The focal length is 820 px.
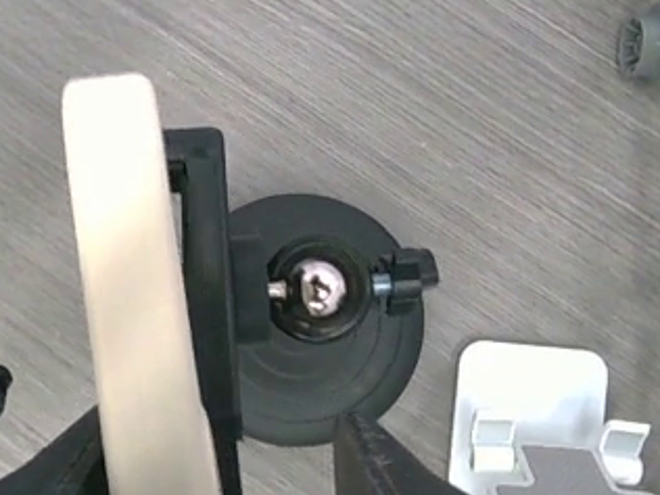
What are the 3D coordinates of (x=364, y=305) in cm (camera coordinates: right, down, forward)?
(0.8, 1.4, 19.8)

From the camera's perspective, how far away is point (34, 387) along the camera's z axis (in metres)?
0.357

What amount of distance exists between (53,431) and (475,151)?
0.758 ft

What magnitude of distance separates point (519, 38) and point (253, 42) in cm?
12.2

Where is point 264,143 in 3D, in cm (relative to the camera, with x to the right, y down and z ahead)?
(-3.1, -4.7, 38.1)

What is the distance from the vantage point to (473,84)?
39.3 centimetres

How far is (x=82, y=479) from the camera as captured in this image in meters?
0.100

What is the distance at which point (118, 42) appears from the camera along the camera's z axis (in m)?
0.382

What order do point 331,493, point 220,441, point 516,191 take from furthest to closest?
point 516,191 > point 331,493 > point 220,441

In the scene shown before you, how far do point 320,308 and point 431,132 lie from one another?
209 millimetres

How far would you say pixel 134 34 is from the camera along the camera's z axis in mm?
383

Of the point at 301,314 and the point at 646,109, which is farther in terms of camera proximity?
the point at 646,109

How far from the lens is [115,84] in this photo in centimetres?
10.3

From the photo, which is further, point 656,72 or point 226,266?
point 656,72

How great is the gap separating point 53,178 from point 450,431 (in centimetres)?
21.4

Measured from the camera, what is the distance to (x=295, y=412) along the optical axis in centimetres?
35.0

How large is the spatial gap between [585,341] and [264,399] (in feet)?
0.487

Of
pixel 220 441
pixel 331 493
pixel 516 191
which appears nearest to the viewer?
pixel 220 441

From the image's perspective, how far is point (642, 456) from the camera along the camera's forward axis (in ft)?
1.230

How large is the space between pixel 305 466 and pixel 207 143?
218 millimetres

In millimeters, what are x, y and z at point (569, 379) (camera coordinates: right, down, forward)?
(105, 59, 370)

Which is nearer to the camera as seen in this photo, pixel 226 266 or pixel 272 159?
pixel 226 266

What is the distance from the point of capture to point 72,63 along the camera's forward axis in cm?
37.9
